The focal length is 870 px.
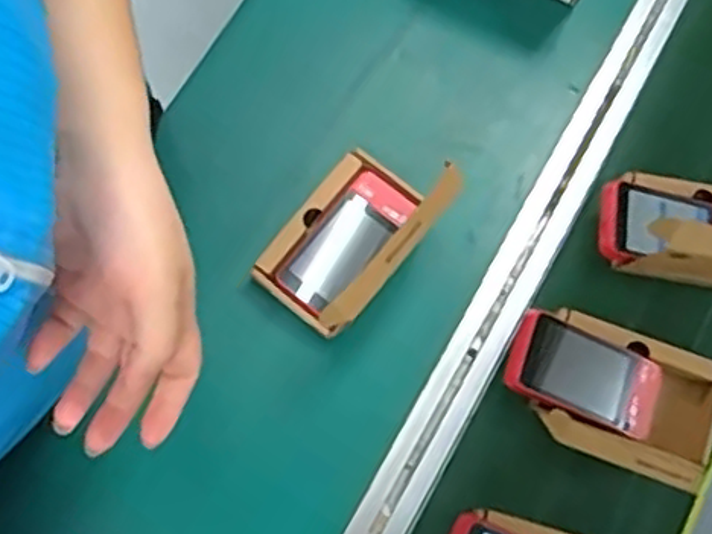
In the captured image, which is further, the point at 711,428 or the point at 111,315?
the point at 711,428

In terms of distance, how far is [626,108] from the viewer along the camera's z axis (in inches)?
30.57

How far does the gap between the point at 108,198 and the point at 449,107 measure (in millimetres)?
418

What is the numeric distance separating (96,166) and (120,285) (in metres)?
0.056

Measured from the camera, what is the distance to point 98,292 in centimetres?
44.4

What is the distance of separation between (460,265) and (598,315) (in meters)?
0.115

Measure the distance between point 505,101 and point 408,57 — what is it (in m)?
0.095

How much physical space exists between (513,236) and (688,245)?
5.70 inches

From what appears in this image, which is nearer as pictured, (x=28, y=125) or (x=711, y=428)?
(x=28, y=125)

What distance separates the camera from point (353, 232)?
691mm

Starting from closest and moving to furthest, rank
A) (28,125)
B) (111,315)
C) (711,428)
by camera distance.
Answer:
(28,125), (111,315), (711,428)

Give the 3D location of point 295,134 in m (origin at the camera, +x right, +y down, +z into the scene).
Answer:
(-0.054, -0.118, 0.768)

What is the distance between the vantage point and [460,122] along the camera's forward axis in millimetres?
747

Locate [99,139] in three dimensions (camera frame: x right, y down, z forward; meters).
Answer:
(-0.119, -0.059, 0.396)

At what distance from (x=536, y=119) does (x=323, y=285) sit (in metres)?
0.239

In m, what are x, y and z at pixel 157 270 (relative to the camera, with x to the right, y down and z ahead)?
(-0.093, 0.001, 0.401)

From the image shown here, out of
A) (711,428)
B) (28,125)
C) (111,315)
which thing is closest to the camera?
(28,125)

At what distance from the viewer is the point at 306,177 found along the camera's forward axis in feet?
2.379

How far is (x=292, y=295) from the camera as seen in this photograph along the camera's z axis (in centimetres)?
67.2

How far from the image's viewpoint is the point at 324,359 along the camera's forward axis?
0.699 metres

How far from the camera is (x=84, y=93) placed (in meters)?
0.398

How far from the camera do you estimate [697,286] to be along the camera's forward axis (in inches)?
29.13
